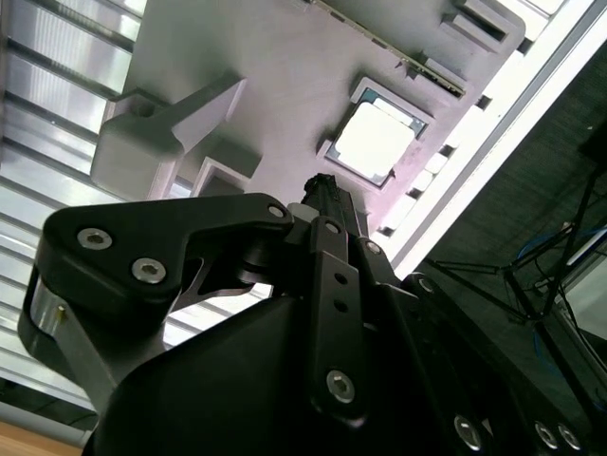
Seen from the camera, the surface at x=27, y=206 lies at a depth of 13.2 inches.
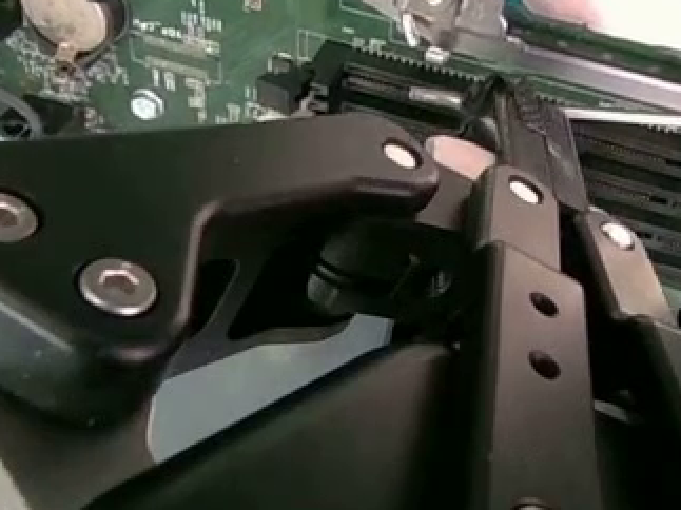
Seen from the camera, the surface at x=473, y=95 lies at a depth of 6.1 inches.
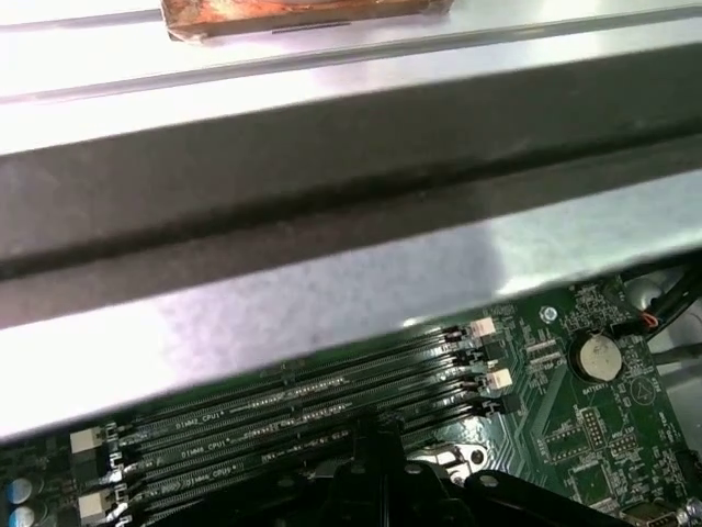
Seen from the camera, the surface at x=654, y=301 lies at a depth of 8.6 inches.
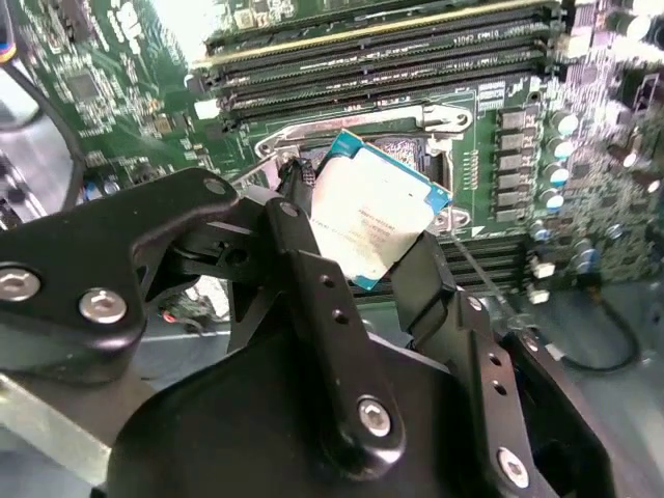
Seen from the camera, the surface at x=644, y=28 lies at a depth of 6.2 inches.
